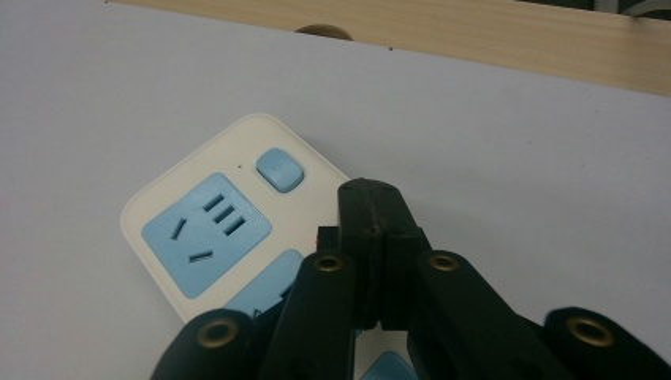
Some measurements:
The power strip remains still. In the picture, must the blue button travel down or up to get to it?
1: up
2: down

2: down

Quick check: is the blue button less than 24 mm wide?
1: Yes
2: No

1: Yes

